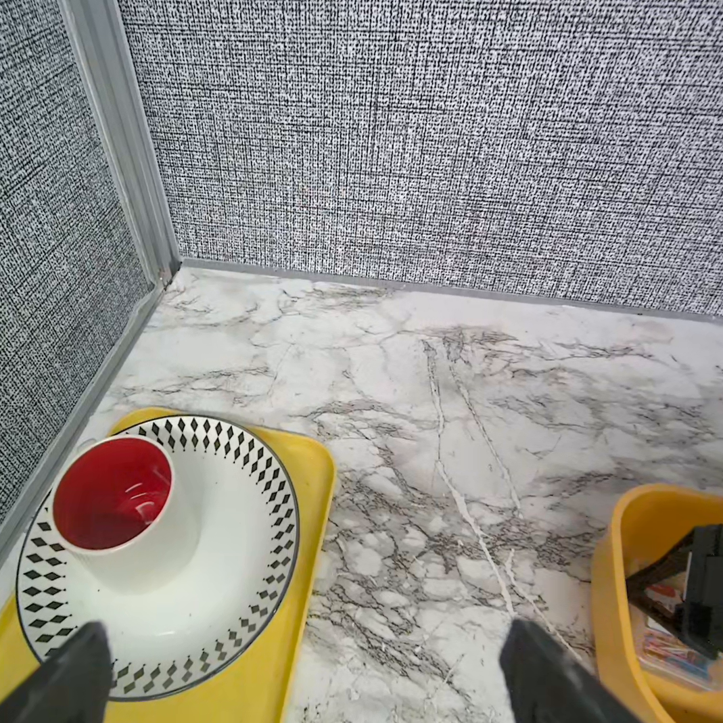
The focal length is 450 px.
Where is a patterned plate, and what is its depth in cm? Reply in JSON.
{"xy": [179, 629], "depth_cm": 31.7}
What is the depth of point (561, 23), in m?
0.420
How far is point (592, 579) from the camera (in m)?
0.325
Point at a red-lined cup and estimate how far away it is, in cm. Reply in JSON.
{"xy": [120, 510], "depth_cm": 34.1}
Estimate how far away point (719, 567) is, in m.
0.239
